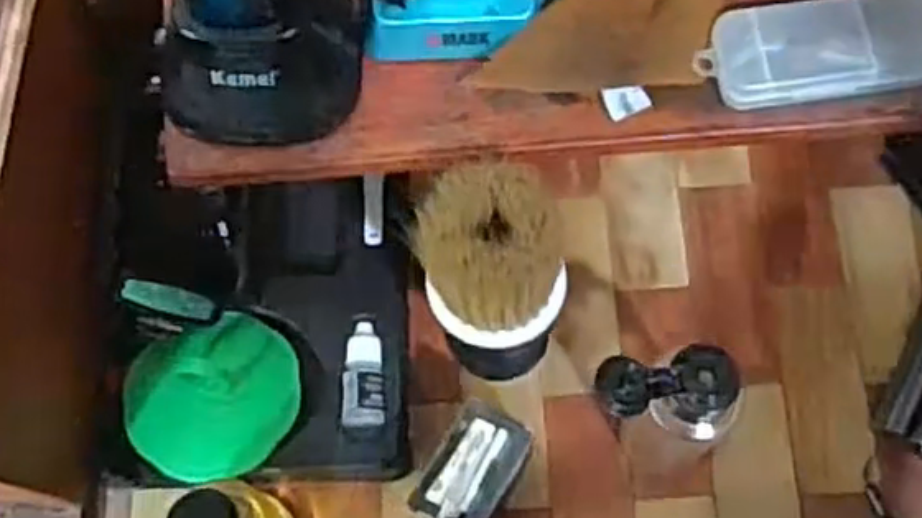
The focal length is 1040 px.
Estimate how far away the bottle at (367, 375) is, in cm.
48.3
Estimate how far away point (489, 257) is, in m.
0.407
